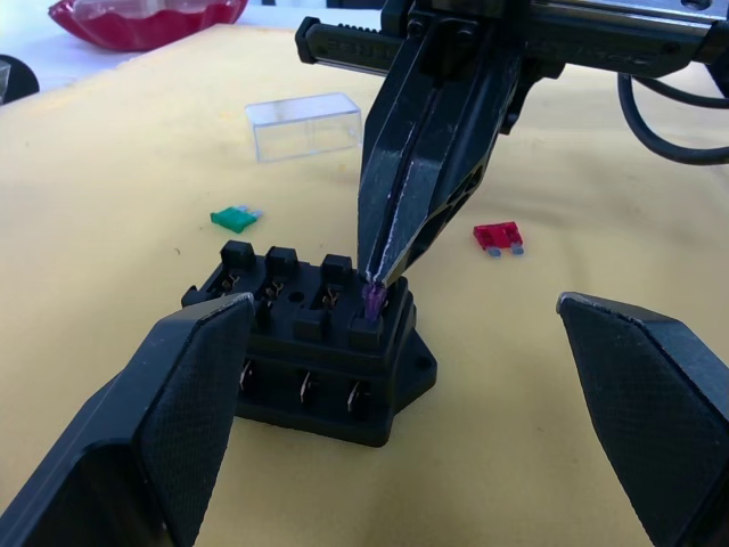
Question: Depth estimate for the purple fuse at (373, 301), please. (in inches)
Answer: It's 4.8 inches away.

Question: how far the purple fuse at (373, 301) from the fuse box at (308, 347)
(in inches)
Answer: Roughly 0.9 inches.

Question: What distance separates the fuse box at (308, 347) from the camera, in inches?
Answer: I'd say 4.9 inches.

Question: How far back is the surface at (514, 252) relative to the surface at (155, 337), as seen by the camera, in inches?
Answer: Around 5.0 inches, I think.

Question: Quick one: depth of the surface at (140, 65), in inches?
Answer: It's about 19.0 inches away.

